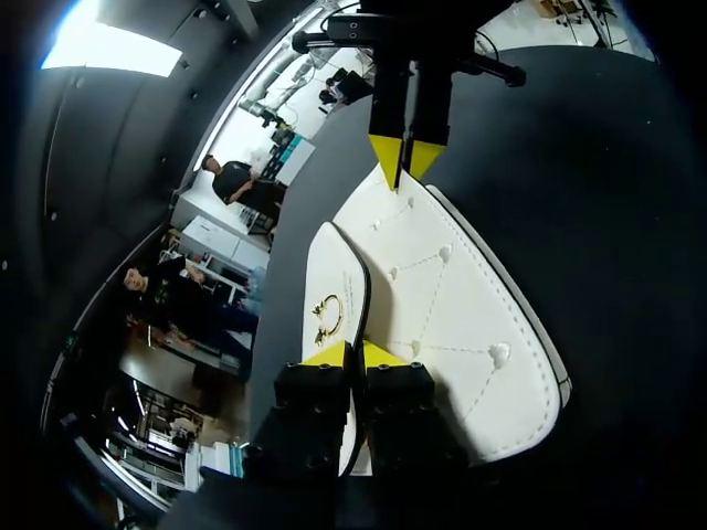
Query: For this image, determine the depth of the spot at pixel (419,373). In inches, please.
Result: 3.1in.
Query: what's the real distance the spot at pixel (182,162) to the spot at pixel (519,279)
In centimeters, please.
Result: 634.7cm.
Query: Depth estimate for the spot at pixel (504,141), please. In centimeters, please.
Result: 14.8cm.
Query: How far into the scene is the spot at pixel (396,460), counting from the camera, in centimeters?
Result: 4.6cm.
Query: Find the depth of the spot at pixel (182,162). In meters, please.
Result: 4.172m.
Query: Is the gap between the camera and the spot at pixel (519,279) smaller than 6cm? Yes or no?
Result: No.
